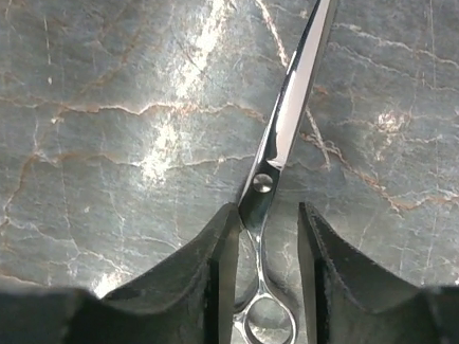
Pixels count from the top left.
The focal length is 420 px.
From the fingertips, the distance to the scissors comes to 0.3 inches.
